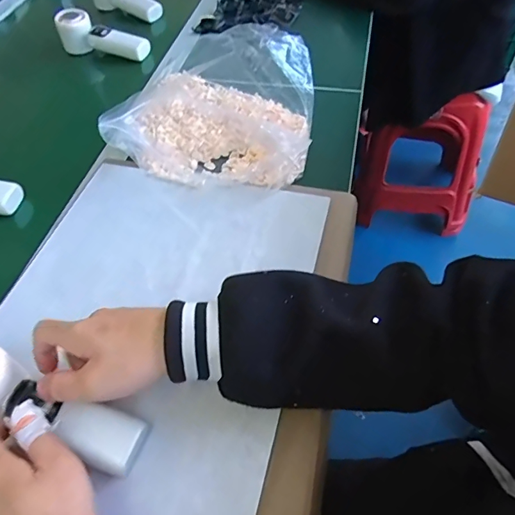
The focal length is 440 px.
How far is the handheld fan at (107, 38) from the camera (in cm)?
75.7
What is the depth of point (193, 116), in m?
0.55
